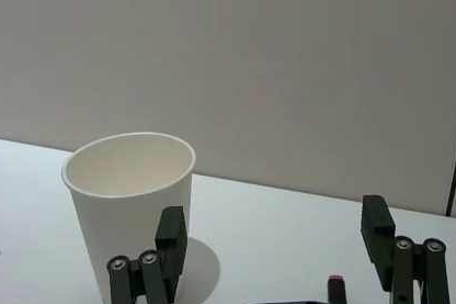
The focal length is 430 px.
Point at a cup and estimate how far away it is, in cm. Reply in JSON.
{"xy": [121, 180], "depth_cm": 33.2}
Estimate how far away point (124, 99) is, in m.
0.486
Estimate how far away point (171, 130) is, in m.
0.482
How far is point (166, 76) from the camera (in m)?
0.460
